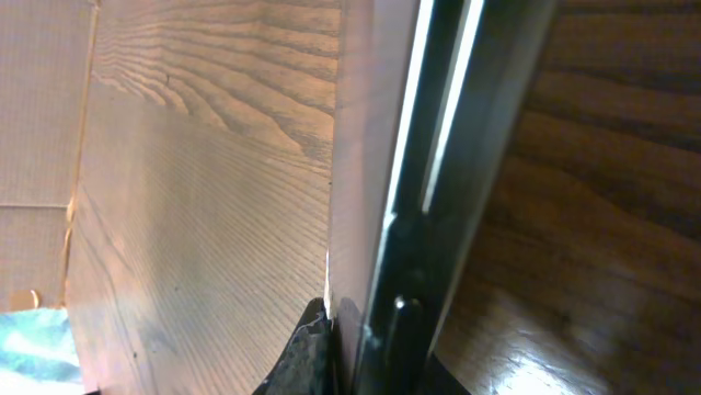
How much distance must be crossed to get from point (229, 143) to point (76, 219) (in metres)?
0.622

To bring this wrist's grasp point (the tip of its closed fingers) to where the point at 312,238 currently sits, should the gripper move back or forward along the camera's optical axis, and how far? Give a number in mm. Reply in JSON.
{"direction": "forward", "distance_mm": 73}

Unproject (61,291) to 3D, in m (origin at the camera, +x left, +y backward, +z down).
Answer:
(0.577, -0.712, 0.193)

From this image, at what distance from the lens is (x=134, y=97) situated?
0.416 metres

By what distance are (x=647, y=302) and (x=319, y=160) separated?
4.99 inches

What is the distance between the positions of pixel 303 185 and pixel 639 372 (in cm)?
13.7

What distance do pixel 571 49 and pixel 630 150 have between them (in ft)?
0.103

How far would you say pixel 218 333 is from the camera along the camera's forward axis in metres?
0.230

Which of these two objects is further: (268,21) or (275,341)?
(268,21)

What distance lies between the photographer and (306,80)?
17.9 centimetres

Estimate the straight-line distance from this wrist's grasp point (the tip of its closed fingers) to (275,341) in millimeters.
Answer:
105

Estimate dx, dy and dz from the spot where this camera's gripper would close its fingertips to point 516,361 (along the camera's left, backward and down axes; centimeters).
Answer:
(-4.8, -0.6, 1.2)

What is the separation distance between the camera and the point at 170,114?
0.321 meters

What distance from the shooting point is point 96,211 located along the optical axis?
533 mm

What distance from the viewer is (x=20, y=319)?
690 millimetres

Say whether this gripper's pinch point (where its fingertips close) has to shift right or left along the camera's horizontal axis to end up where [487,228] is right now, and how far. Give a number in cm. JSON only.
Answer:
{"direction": "right", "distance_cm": 4.3}

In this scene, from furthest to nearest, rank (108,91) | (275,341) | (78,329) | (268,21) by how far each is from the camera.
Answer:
(78,329), (108,91), (268,21), (275,341)

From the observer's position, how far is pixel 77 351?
587mm

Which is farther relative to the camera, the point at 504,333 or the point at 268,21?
the point at 268,21

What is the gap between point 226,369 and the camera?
0.722 ft

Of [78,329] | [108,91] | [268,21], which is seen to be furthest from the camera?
[78,329]

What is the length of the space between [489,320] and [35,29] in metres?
0.828

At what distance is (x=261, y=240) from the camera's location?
0.200 metres

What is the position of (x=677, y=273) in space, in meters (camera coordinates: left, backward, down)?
(-0.073, -0.078, 0.017)

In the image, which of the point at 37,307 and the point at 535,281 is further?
the point at 37,307

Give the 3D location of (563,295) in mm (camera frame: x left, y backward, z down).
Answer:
(-57, -93, 26)
